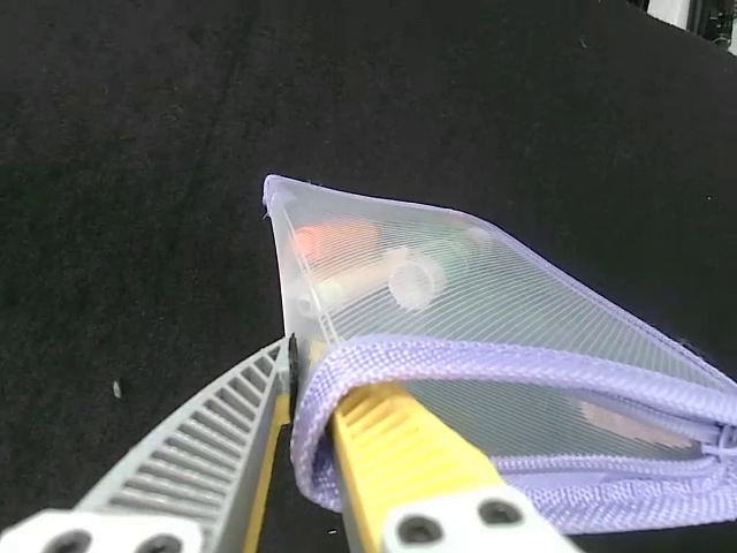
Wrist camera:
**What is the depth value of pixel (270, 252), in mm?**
261 mm

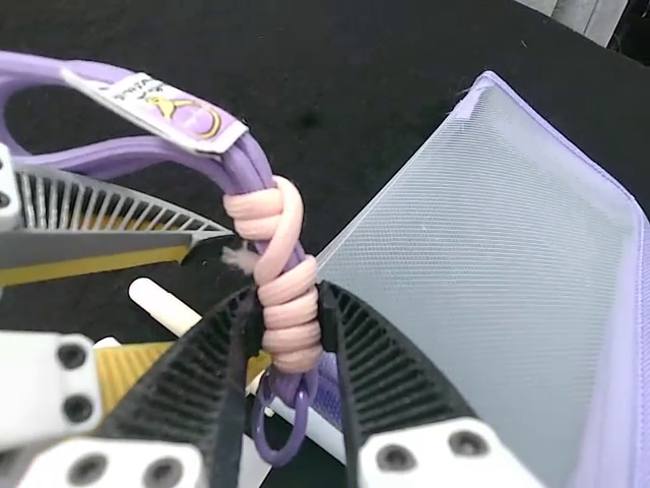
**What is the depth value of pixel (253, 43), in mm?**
293 mm

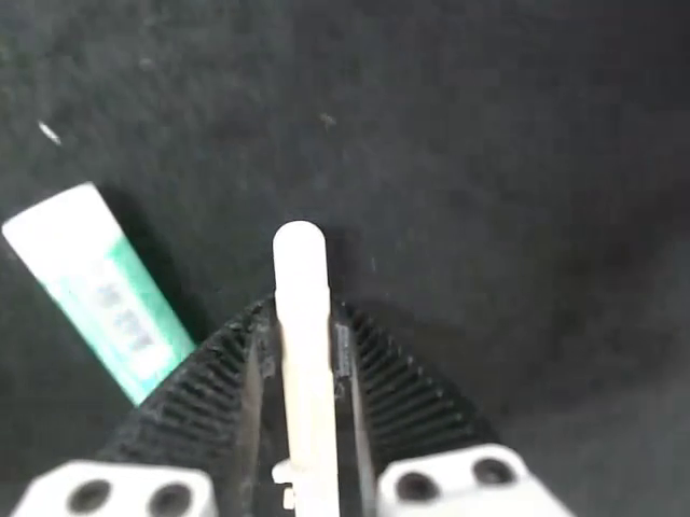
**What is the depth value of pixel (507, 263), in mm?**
128 mm

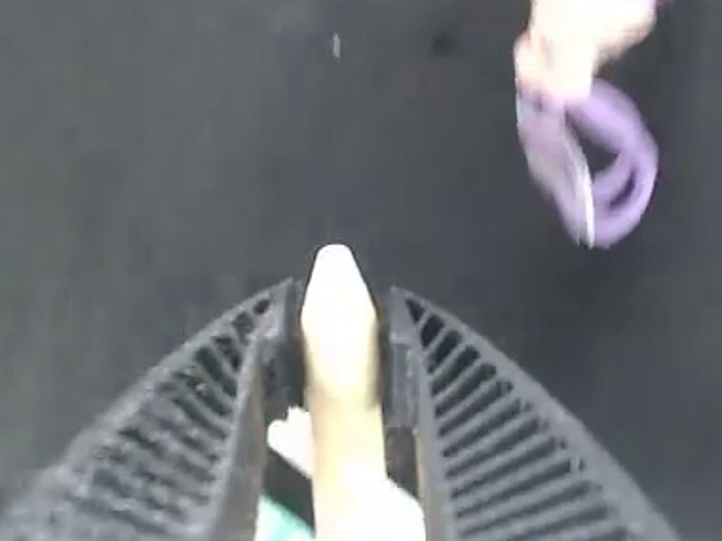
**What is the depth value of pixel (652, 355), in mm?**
260 mm

